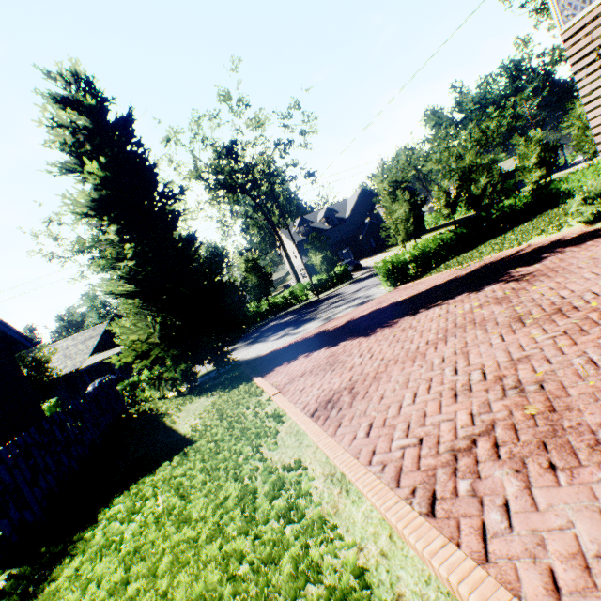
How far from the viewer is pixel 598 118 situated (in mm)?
7148

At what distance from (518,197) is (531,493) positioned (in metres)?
25.0

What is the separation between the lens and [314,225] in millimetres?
52031

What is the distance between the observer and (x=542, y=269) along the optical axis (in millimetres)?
6836

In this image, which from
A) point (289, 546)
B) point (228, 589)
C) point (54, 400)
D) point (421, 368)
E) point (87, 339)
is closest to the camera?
point (228, 589)

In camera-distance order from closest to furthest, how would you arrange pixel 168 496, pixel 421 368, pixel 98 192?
pixel 168 496 → pixel 421 368 → pixel 98 192

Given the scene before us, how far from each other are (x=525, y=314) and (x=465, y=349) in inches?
50.7

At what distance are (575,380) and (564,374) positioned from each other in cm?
16

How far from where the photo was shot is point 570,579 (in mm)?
1564

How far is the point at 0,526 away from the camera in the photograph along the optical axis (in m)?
4.18

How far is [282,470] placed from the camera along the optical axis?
3.57 meters

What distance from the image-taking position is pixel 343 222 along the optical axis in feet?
169

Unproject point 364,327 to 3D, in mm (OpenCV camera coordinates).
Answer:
(2062, 858, 9633)

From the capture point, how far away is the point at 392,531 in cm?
233

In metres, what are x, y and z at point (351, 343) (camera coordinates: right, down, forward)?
(1.41, 1.17, 8.25)

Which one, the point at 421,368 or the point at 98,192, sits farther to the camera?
the point at 98,192

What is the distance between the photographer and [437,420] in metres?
3.27

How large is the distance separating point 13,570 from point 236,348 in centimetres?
1823

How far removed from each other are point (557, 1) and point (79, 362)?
153ft

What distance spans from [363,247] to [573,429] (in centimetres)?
4941

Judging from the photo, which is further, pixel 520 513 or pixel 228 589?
pixel 228 589

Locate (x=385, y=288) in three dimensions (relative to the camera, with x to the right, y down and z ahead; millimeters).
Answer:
(5334, -737, 18859)
